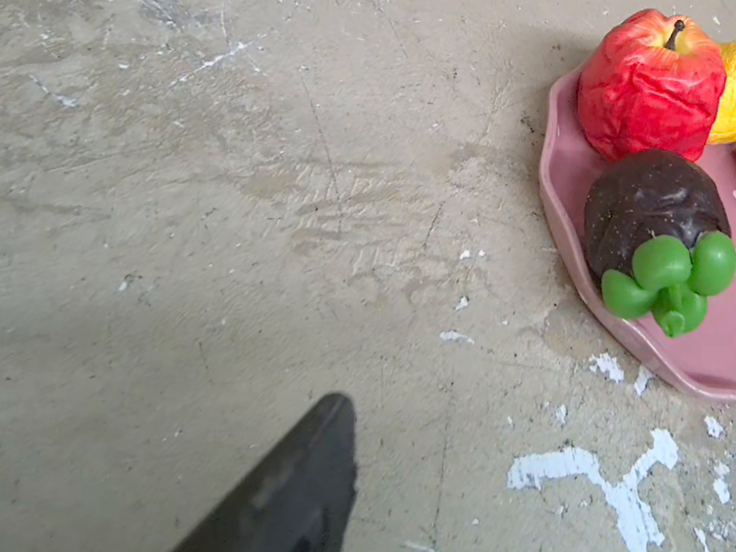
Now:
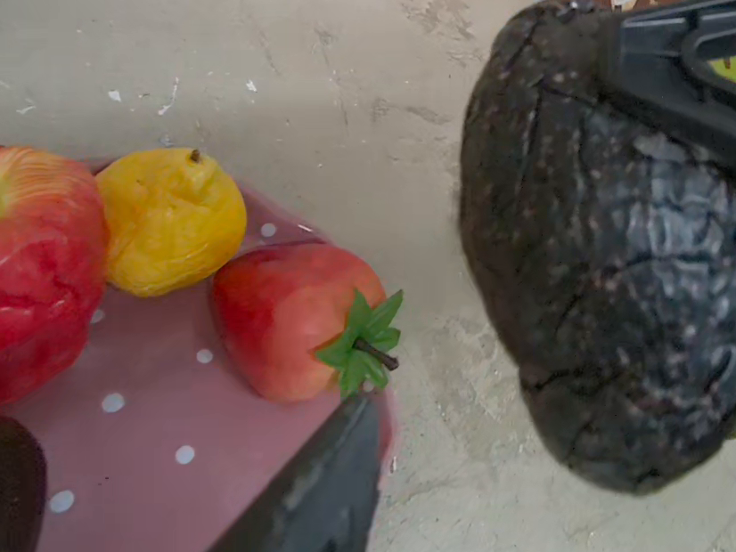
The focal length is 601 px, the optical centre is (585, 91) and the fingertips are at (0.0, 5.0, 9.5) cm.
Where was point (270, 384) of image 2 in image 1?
out of view
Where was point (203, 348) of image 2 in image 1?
[735, 190]
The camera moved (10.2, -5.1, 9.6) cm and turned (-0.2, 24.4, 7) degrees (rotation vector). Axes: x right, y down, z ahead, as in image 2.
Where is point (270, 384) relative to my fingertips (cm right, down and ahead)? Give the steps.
Match in image 1: out of view, so can't triangulate
Depth by eye ~ 23.5 cm
Right of the camera ~ -12.4 cm
Down from the camera ~ 10.8 cm
From the fingertips = (right, down, depth) - fingertips = (-12.4, 10.8, 23.5) - (0.0, 5.0, 9.5) = (-12.4, 5.8, 14.0) cm
Would closing now pinch that exact spot? no
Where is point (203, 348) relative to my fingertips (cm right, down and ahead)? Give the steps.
Match in image 1: (735, 190)
Lens distortion: small
Without the rotation = (735, 190) rotated by (0.2, -24.4, -7) degrees = (486, 183)
Parallax in x = 486 - 203 = 283 px
Pixels from centre = 486 - 585 = -99 px
Depth = (focal length * move right - pixels from centre * move ahead) / parallax = (601 * 10.2 - (-99) * 9.6) / 283 = (6130.2 - (-950.4)) / 283 = 7080.6 / 283 = 25.0 cm
Right of the camera ~ -15.9 cm
Down from the camera ~ 10.0 cm
From the fingertips = (right, down, depth) - fingertips = (-15.9, 10.0, 25.0) - (0.0, 5.0, 9.5) = (-15.9, 5.0, 15.5) cm
Would closing now pinch that exact spot? no
